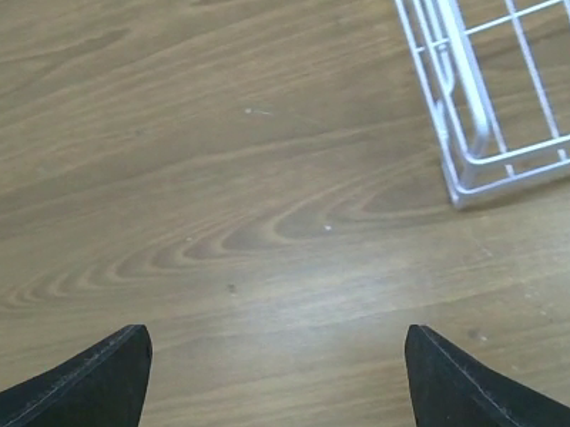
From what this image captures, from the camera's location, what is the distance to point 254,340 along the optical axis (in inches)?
13.63

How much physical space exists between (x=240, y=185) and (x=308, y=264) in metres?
0.069

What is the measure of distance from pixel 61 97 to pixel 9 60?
5.6cm

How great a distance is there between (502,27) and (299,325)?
21.9 cm

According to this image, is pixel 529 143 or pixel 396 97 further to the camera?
pixel 396 97

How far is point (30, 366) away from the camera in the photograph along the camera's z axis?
379mm

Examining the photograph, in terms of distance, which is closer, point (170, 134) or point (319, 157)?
point (319, 157)

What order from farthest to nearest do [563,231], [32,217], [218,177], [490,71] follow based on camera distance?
[32,217] > [218,177] > [490,71] > [563,231]

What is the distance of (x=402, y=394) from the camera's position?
32.0 centimetres

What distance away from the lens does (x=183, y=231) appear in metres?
0.370

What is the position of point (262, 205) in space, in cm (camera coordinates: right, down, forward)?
(-1.4, -0.4, 36.1)

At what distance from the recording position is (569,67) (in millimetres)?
333

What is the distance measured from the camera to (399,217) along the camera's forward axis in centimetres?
33.9

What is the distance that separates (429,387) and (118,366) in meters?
0.071

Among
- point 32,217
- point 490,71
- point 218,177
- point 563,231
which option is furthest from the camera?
point 32,217

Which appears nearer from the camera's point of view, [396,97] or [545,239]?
[545,239]

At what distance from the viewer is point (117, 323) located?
0.370 m

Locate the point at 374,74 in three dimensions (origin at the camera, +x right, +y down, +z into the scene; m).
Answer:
(0.056, -0.087, 0.359)

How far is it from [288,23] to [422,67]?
3.68 inches

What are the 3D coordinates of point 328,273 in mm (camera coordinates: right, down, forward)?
(27, 38, 343)

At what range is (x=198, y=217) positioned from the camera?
0.370 m

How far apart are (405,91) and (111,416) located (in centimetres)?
28.6

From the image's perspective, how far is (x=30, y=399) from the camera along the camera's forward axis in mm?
93
